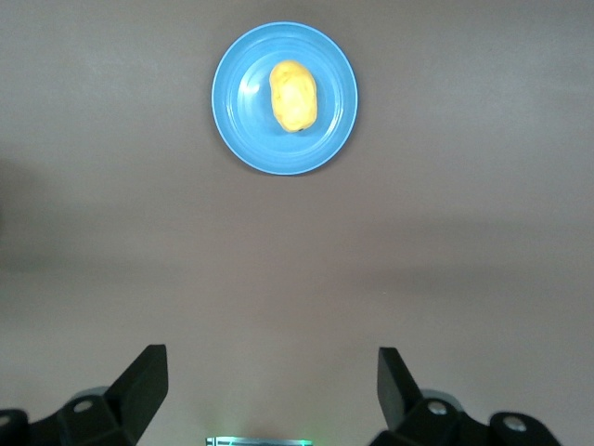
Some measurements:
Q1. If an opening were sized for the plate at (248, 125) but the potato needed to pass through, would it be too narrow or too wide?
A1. Too wide

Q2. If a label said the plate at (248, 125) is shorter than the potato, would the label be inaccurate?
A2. Yes

